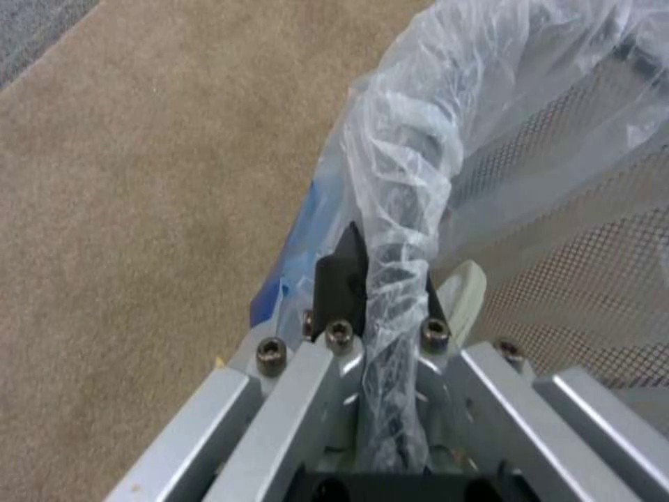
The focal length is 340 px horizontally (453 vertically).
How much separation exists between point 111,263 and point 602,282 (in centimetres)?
44.7

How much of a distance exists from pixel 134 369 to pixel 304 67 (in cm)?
40.0

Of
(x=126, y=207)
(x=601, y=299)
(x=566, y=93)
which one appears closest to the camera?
(x=566, y=93)

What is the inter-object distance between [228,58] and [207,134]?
0.379 feet

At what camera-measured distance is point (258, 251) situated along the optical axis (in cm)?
42.3

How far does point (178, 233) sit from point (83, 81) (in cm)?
22.7

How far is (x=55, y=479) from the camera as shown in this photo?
31.3 centimetres

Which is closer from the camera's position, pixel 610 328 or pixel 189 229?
pixel 610 328

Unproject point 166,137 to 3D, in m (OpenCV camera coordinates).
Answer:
(-0.222, -0.117, 0.452)

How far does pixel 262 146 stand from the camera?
474 millimetres

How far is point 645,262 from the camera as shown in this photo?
16.6cm

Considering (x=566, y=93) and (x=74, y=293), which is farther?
(x=74, y=293)

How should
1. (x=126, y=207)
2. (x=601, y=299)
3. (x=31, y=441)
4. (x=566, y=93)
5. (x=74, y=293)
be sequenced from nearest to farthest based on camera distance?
(x=566, y=93) → (x=601, y=299) → (x=31, y=441) → (x=74, y=293) → (x=126, y=207)

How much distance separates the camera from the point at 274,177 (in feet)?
1.514

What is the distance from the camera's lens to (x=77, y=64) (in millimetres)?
470

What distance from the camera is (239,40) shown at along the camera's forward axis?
1.759ft

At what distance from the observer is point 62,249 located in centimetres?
38.1

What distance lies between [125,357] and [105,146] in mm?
213

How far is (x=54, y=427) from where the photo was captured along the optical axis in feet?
1.067

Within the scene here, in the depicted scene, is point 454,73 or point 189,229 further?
point 189,229

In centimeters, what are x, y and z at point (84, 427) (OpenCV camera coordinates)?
(-24.3, 12.7, 33.0)

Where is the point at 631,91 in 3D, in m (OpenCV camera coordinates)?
(0.134, -0.055, 0.150)

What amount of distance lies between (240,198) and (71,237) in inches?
7.61
